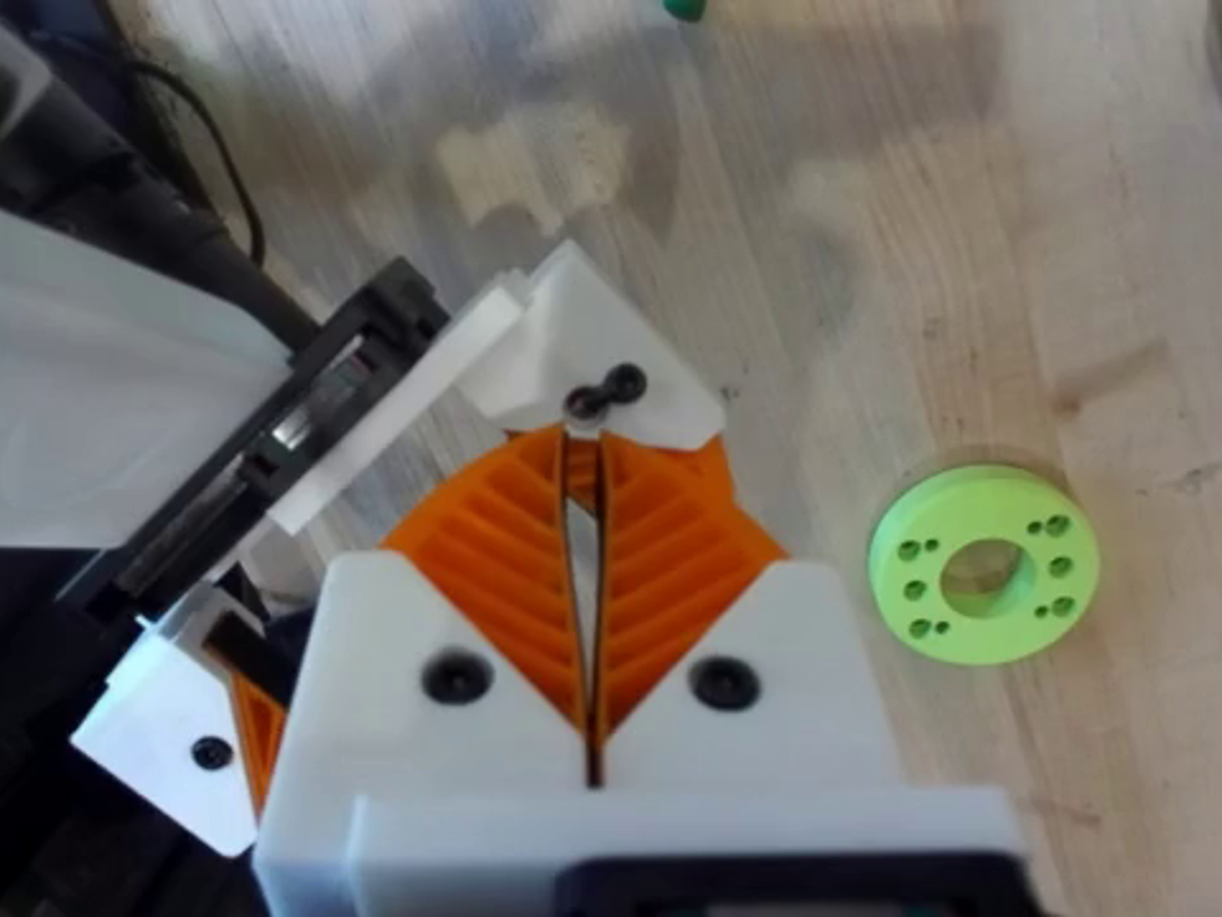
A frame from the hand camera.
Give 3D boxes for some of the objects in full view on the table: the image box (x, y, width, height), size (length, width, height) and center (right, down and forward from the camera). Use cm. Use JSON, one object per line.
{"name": "green plastic ring", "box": [868, 466, 232, 199], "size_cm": [9.0, 8.6, 2.0], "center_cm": [15.3, 4.3, 40.0]}

